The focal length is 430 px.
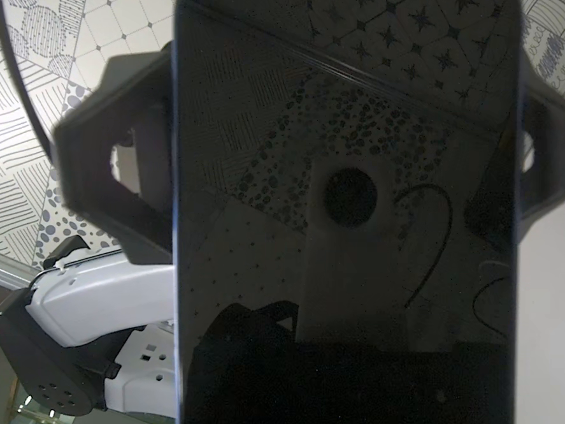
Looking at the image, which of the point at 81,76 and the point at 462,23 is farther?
the point at 81,76

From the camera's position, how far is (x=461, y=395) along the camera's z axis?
8.1 cm

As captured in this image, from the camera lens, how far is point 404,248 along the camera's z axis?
0.08 meters

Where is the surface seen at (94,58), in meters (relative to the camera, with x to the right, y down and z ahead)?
(-0.259, -0.201, 0.652)

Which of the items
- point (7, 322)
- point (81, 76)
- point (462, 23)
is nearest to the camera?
point (462, 23)

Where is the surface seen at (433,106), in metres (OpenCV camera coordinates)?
(0.030, -0.019, 0.081)

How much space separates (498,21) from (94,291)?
35.8cm

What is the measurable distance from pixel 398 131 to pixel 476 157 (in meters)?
0.02

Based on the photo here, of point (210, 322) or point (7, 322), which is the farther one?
point (7, 322)

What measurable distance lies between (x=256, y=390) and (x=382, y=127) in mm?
55

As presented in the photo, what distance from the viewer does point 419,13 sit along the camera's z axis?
3.17 inches

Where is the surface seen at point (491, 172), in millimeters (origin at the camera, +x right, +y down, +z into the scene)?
(41, -7, 79)

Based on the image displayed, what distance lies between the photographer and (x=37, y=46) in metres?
0.66

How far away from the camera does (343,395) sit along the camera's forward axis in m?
0.09

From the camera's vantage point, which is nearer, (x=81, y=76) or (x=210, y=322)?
(x=210, y=322)

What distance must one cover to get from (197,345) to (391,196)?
0.158 ft

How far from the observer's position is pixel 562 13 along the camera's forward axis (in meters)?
0.54

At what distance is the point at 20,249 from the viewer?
0.80 metres

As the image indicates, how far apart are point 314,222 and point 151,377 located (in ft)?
1.24

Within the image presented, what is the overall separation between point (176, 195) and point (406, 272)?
4.8 centimetres

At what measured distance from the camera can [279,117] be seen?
0.09m

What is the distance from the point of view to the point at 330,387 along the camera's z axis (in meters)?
0.09

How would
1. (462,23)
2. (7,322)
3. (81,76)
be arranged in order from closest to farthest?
(462,23), (7,322), (81,76)
